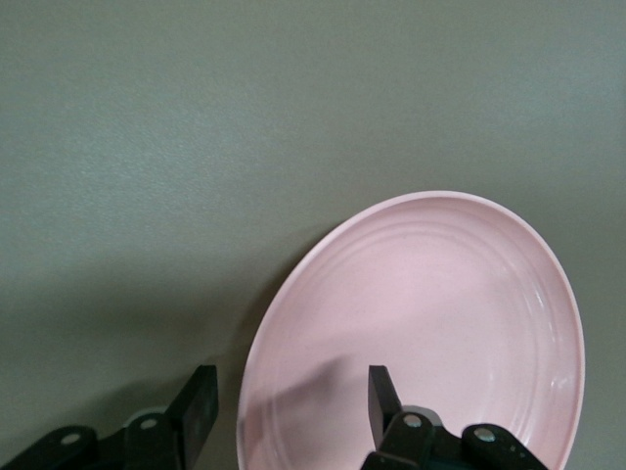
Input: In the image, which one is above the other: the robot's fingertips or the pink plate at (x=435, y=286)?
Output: the pink plate at (x=435, y=286)
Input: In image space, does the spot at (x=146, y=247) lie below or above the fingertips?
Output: above
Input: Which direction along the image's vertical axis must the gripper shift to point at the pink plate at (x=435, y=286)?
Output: up
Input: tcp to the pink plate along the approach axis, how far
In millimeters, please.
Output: 41
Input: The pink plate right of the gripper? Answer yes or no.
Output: yes
